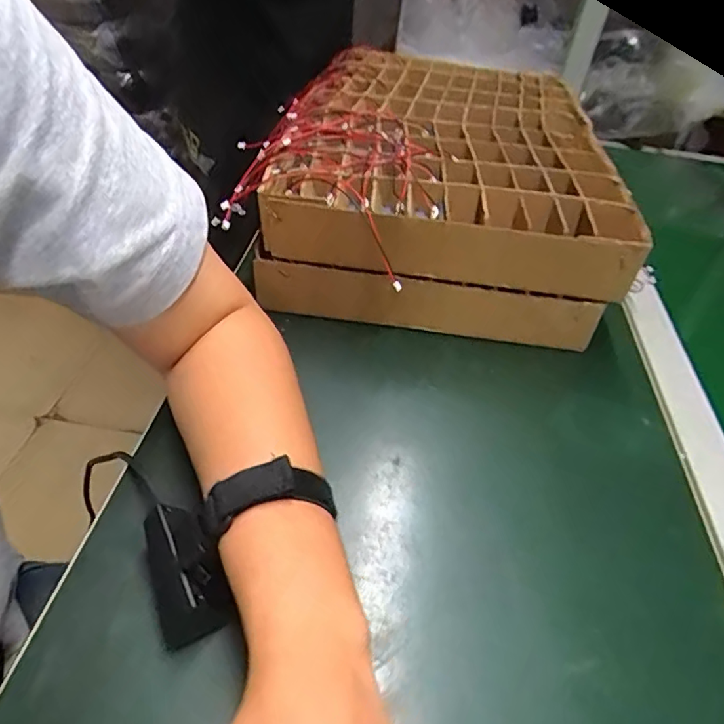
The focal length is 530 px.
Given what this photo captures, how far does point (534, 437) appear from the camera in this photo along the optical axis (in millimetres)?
422

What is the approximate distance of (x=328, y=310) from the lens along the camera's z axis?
1.523ft

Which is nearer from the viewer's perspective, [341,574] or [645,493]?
[341,574]

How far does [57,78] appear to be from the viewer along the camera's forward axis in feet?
0.747

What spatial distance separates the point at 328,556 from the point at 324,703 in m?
0.068

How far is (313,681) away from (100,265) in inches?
8.32

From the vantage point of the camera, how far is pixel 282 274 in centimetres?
44.4

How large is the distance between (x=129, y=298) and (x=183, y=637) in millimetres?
184

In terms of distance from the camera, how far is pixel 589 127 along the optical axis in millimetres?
535

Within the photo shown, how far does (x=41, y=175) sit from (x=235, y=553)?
0.192 meters

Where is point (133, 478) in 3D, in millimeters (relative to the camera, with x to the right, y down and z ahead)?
(-152, 78, 350)

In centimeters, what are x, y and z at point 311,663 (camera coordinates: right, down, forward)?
(-2.1, 12.4, 21.6)

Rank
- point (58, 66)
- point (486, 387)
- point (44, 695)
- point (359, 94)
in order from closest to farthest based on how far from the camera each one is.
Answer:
point (58, 66)
point (44, 695)
point (486, 387)
point (359, 94)

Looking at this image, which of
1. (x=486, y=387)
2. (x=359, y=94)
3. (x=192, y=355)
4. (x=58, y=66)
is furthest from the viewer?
(x=359, y=94)

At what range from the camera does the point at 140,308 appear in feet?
0.956

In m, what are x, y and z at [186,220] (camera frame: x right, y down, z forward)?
(-0.101, -0.082, 0.304)

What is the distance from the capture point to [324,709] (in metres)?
0.198

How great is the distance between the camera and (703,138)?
128.5cm

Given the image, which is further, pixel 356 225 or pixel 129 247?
pixel 356 225

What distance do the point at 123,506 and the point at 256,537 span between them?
0.434ft

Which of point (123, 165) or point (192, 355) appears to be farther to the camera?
point (192, 355)

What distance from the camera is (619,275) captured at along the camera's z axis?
16.17 inches

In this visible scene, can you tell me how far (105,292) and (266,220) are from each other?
18.0 cm
